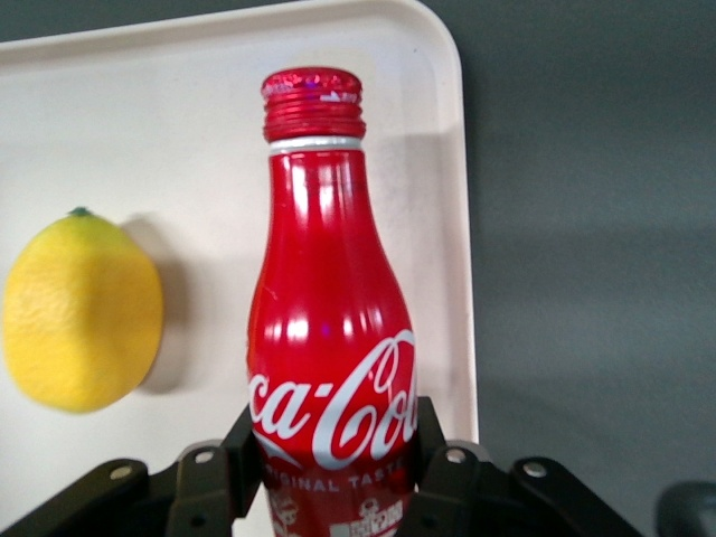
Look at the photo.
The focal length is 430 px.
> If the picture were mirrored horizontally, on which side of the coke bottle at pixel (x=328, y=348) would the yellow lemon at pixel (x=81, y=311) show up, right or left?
right
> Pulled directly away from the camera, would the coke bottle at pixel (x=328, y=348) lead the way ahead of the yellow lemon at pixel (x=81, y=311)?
no
